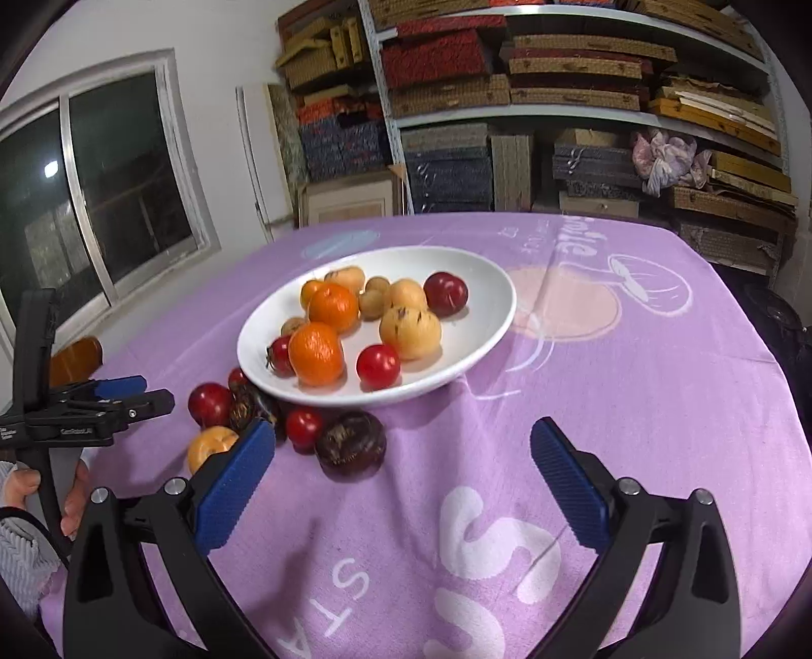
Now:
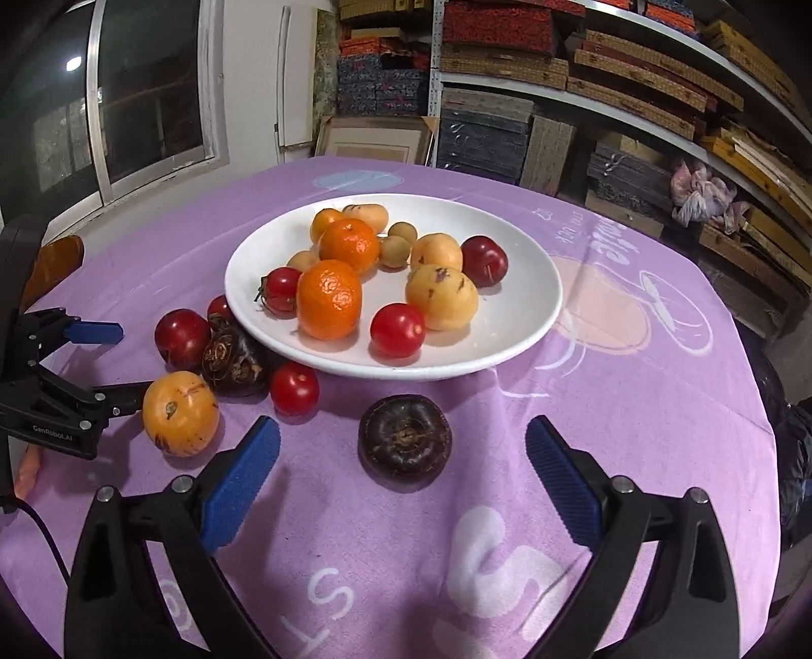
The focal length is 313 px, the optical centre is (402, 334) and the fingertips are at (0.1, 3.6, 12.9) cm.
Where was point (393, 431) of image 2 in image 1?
[383, 442]
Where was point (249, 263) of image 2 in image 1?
[256, 337]
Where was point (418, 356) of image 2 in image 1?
[400, 382]
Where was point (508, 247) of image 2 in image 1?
[466, 274]
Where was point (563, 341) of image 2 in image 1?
[531, 342]
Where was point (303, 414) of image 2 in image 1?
[314, 444]
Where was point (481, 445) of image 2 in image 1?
[455, 440]
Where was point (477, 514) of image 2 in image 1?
[457, 493]
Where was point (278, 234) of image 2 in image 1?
[276, 308]
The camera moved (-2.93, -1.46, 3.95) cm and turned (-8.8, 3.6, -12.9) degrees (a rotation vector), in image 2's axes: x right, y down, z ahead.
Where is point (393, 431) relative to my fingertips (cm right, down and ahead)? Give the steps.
In image 1: (383, 442)
Lens distortion: small
With the camera's turn undone = (383, 442) rotated by (8.8, -3.6, 12.9) degrees = (347, 383)
Disparity in y = 383 − 431 = -48 px
Pixels from centre = 383 − 334 = 49 px
Depth = (focal length × move down − pixels from centre × move ahead) / disparity = (313 × (-1.46) − 49 × 3.95) / (-48) = (-456.98 − 193.55) / (-48) = -650.53 / (-48) = 13.6 cm
Right of the camera ≈ -0.4 cm
Down from the camera ≈ 4.4 cm
Offset = (right, down, depth) − fingertips = (-0.4, 4.4, 13.6) − (0.1, 3.6, 12.9) = (-0.5, 0.8, 0.7) cm
Between the fingers? yes
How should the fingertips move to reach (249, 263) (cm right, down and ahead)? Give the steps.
In image 1: (256, 337)
Lens distortion: too large to triangulate
Estimated depth ≈ 22.5 cm
Right of the camera ≈ -12.2 cm
Down from the camera ≈ -5.7 cm
Offset = (right, down, depth) − fingertips = (-12.2, -5.7, 22.5) − (0.1, 3.6, 12.9) = (-12.3, -9.3, 9.6) cm
Between the fingers? no
